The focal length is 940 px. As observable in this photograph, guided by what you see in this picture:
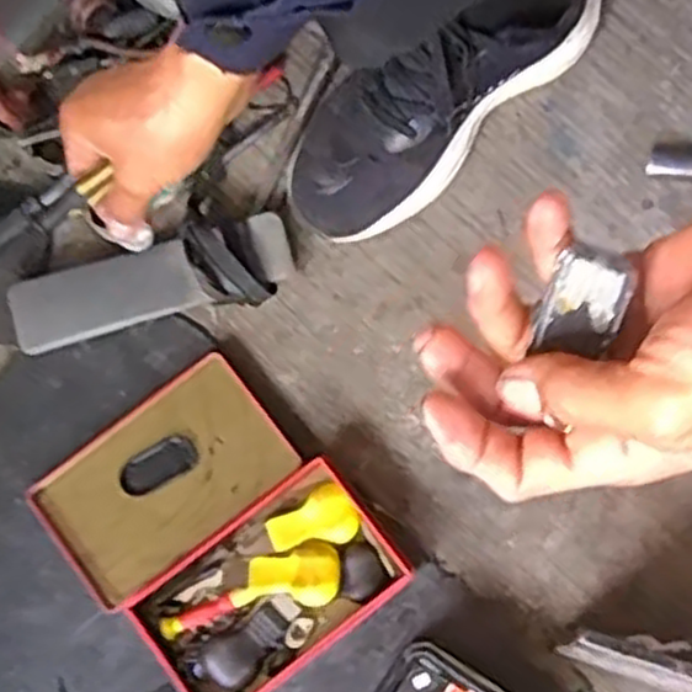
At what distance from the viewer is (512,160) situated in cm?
65.5

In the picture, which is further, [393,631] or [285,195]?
[285,195]

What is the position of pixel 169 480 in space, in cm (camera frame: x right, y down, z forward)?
(-11.7, 8.9, 62.5)

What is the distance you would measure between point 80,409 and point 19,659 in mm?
165

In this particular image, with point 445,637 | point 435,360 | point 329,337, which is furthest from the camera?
point 329,337

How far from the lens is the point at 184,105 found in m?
0.487

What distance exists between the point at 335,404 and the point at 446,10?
0.257m

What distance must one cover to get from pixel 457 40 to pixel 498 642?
1.218 ft

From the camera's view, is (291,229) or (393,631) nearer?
(393,631)

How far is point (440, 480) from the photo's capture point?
0.616 meters

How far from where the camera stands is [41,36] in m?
0.642

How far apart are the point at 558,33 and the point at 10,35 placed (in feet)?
1.180

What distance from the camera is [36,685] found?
1.967 feet

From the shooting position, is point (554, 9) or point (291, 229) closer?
point (554, 9)

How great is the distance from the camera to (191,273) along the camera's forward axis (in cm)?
64.2

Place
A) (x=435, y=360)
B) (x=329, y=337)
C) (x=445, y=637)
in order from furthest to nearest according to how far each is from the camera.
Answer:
1. (x=329, y=337)
2. (x=445, y=637)
3. (x=435, y=360)

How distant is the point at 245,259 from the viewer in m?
0.640

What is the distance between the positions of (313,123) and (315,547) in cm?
28.9

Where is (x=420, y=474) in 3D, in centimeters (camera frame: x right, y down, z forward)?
(4.9, 8.5, 61.8)

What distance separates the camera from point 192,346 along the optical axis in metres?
0.646

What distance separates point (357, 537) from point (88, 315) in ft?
0.776

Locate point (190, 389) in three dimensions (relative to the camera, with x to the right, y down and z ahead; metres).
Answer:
(-0.104, 0.030, 0.636)

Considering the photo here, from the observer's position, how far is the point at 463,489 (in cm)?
61.3
